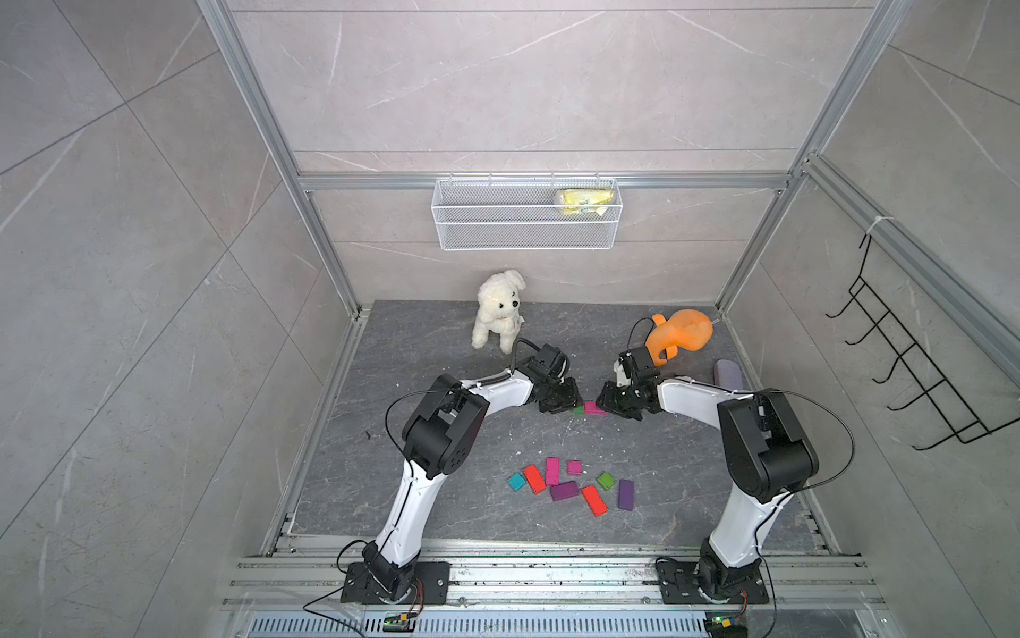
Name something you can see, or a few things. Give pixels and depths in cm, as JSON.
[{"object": "red block", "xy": [537, 483], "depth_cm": 87.1}, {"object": "purple block", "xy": [626, 490], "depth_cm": 87.0}, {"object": "aluminium mounting rail", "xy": [813, 568], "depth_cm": 78.4}, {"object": "white plush dog", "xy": [499, 301], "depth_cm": 98.2}, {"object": "purple glasses case", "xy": [728, 374], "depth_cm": 103.5}, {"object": "teal cube block", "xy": [516, 482], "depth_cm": 86.9}]
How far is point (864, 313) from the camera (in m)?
0.771
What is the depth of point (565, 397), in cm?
90.6
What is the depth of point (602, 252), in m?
1.118
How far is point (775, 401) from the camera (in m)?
0.534
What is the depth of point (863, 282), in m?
0.771
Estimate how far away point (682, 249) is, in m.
1.109
